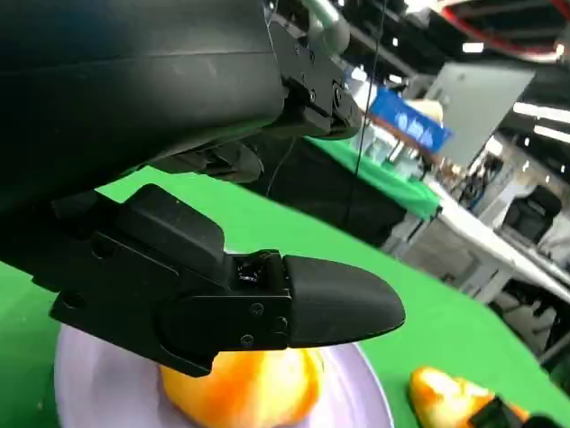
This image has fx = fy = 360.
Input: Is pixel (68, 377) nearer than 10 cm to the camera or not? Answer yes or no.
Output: no
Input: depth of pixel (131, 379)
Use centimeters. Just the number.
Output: 17.7
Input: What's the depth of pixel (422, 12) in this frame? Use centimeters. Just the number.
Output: 529.9
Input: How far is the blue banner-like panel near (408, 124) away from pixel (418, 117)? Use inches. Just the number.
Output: 1.2
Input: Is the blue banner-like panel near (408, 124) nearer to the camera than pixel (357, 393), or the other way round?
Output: pixel (357, 393)
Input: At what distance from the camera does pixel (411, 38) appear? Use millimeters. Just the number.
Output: 5443
